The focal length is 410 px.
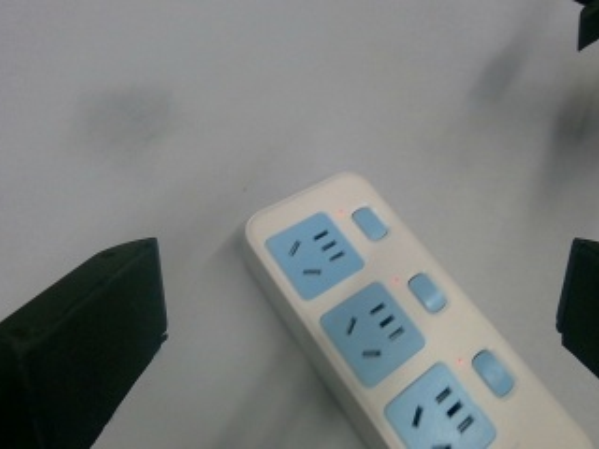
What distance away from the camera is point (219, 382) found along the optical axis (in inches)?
7.06

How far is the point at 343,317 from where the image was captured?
0.17 meters

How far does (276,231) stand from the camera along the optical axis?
7.39 inches

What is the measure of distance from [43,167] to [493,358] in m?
0.24

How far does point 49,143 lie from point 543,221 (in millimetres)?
297

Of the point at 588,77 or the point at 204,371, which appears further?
the point at 588,77

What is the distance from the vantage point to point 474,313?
17.7 cm

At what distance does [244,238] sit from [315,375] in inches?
2.77

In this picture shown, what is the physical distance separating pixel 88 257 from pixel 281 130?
0.13 metres

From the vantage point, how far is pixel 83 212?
0.705 ft

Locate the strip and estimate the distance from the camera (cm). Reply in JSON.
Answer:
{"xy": [395, 324], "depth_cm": 17.0}

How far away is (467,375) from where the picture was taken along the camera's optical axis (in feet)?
0.53

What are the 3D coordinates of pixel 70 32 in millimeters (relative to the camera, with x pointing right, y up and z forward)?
(-155, 130, 284)

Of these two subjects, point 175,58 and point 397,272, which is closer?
point 397,272

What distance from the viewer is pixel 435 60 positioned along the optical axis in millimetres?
318

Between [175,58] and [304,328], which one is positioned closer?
[304,328]

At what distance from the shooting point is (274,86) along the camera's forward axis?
11.00 inches

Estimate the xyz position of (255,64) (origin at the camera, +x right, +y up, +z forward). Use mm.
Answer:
(-31, 113, 289)
